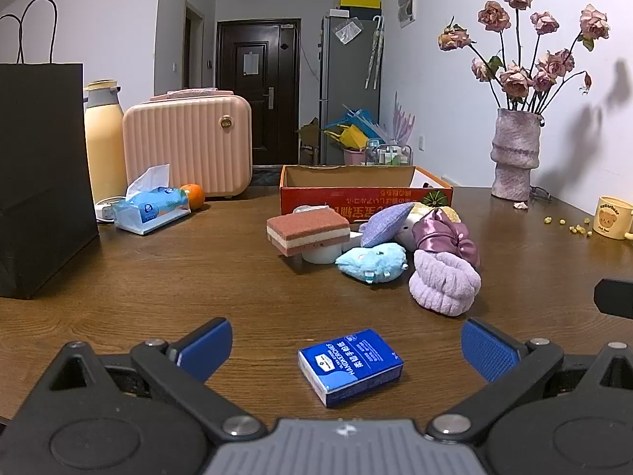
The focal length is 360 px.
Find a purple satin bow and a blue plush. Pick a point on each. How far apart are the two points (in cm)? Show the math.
Purple satin bow: at (436, 233), depth ≈ 45.3 cm
Blue plush: at (372, 266), depth ≈ 44.5 cm
Offset across the image ≈ 9.2 cm
Depth offset = 45.3 - 44.5 = 0.8 cm
Total distance = √(offset across the image² + depth offset²) = √(9.2² + 0.8²) = 9.2 cm
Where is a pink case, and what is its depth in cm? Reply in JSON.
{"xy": [201, 133], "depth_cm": 73.4}
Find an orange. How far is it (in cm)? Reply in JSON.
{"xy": [195, 194], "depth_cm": 71.5}
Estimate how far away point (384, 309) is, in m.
0.41
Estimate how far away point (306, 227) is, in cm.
48.0
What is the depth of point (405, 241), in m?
0.55
